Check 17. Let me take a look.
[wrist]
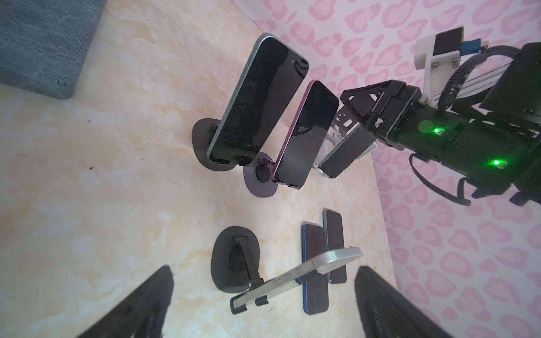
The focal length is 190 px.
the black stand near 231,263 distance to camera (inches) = 10
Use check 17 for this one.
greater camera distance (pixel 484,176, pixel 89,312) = pixel 484,176
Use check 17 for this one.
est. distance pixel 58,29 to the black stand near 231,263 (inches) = 12
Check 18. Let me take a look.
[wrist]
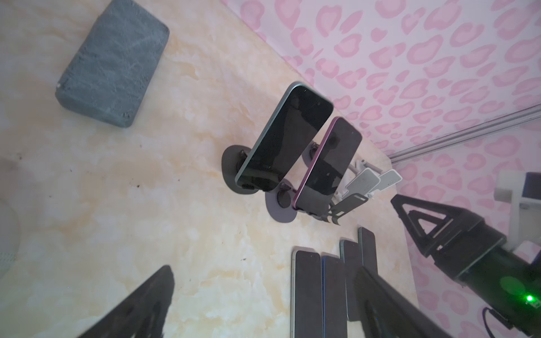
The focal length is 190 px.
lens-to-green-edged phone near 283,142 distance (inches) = 9
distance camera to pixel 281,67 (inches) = 19
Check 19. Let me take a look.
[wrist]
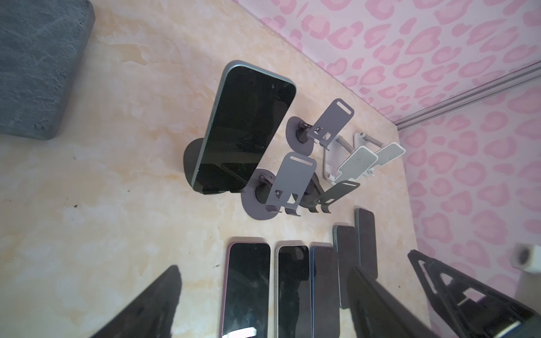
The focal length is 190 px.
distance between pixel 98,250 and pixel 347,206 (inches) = 18
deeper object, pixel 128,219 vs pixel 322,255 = pixel 322,255
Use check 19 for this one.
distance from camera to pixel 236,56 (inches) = 14
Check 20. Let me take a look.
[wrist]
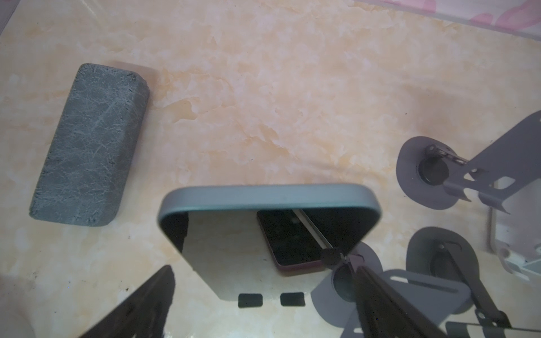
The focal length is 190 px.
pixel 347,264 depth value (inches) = 8
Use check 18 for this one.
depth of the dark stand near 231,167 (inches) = 12
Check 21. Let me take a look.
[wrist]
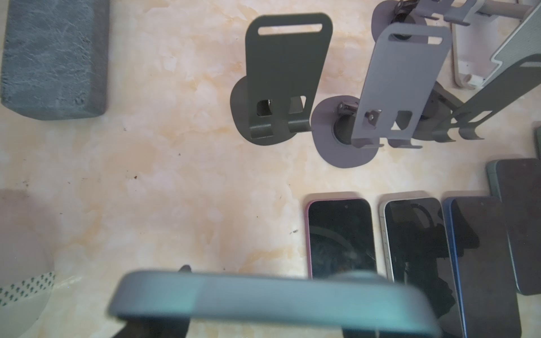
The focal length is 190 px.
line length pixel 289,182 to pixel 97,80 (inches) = 8
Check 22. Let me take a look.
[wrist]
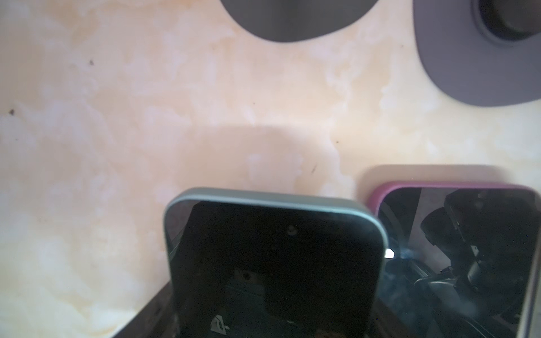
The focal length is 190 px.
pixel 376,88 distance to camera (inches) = 3
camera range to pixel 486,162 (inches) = 4
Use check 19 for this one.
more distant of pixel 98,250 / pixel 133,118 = pixel 133,118
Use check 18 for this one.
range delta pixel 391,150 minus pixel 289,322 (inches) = 21
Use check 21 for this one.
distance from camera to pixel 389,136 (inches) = 6
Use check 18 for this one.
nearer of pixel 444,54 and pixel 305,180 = pixel 305,180
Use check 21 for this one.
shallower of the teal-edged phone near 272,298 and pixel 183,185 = teal-edged phone near 272,298
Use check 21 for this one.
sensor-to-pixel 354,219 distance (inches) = 8
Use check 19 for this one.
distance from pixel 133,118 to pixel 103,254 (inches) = 6
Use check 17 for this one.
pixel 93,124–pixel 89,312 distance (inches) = 7
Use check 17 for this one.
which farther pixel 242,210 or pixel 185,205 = pixel 242,210
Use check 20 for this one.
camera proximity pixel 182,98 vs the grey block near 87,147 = grey block near 87,147
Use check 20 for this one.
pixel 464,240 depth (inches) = 9
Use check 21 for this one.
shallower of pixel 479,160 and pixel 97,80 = pixel 97,80
